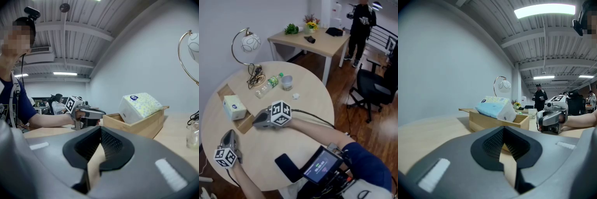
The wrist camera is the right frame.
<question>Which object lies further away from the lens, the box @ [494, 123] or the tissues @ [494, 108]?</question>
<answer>The tissues, I'd say.</answer>
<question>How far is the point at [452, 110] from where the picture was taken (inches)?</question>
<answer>I'd estimate 31.3 inches.</answer>
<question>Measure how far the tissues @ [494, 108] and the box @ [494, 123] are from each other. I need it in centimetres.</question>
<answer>They're about 4.9 centimetres apart.</answer>
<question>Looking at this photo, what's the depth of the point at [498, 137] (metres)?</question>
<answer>Somewhere near 0.083 metres.</answer>
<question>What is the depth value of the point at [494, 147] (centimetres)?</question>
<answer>I'd estimate 7.2 centimetres.</answer>
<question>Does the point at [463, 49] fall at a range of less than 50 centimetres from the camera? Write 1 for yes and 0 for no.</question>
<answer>0</answer>
